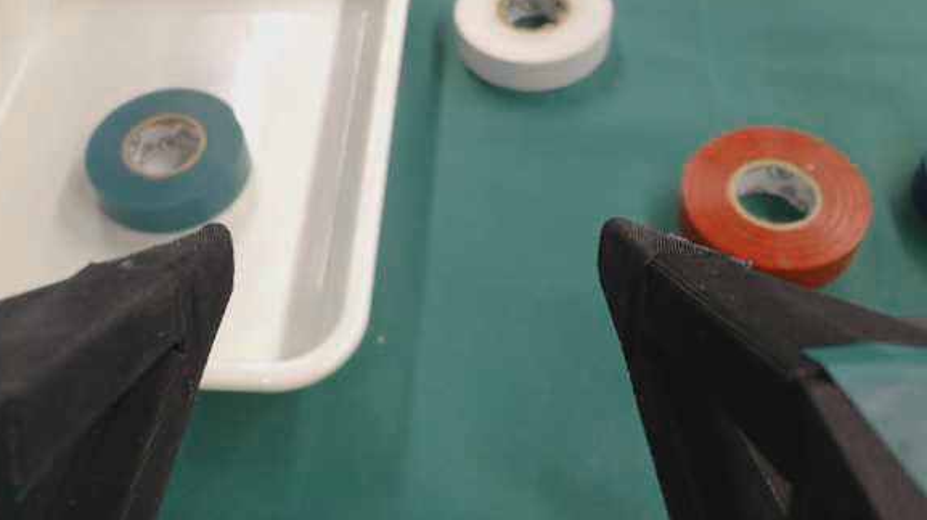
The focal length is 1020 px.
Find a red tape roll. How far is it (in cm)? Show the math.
Pixel: (789, 166)
Opposite edges: (691, 161), (863, 236)
Apparent span = √((863 - 691)² + (236 - 161)²) = 188 px
Real span ≈ 7.3 cm
Depth = focal length · real span / apparent span = 1020 · 7.3 / 188 = 39.6 cm
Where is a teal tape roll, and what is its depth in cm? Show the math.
Pixel: (167, 158)
Opposite edges: (97, 189), (242, 131)
Apparent span = √((242 - 97)² + (189 - 131)²) = 156 px
Real span ≈ 6.8 cm
Depth = focal length · real span / apparent span = 1020 · 6.8 / 156 = 44.5 cm
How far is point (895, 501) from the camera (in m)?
0.09
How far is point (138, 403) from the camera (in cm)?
13.7
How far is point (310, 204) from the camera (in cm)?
45.6
